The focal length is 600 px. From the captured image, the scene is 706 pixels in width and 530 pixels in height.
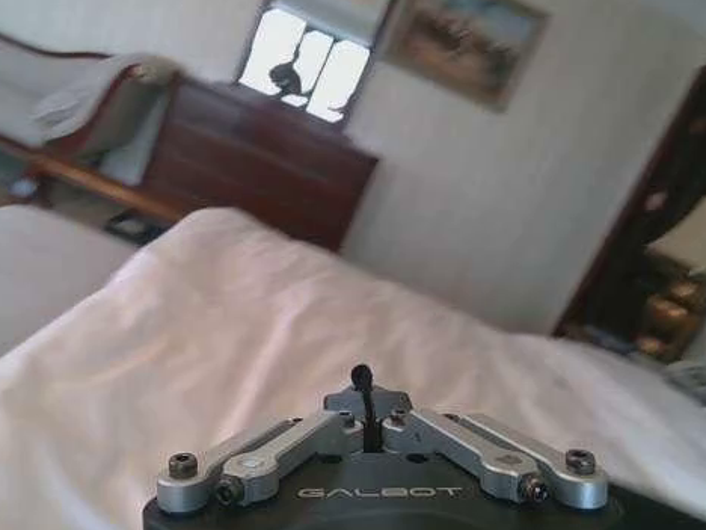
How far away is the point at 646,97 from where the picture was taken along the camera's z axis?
366.4 cm

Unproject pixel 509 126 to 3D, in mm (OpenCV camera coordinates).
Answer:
(953, -850, 3671)

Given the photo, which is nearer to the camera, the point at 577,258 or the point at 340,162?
the point at 340,162

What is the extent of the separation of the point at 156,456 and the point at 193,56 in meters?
3.268

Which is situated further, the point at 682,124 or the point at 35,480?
the point at 682,124

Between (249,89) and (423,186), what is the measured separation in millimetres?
1208

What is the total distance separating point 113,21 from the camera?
3.399 meters

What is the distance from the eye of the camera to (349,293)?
1462mm

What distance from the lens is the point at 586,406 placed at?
1.421 meters

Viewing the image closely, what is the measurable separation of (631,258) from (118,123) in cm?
309.9

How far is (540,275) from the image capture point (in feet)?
12.876

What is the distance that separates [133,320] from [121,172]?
9.757 ft

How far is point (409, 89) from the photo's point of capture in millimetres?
3589

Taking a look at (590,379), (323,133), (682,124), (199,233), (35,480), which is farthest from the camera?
(682,124)

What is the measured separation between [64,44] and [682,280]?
3503 millimetres

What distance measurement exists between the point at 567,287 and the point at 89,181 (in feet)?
10.295

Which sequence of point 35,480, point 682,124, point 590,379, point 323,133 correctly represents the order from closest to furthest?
point 35,480 → point 590,379 → point 323,133 → point 682,124

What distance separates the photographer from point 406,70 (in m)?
3.547

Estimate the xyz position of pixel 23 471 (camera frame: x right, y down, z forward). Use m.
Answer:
(-0.281, 0.176, 0.493)

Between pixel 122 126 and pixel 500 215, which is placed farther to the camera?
pixel 500 215

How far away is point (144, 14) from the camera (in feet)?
11.148

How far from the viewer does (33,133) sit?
2.813 meters

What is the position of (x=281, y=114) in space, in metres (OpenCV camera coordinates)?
(-0.377, -0.793, 3.111)
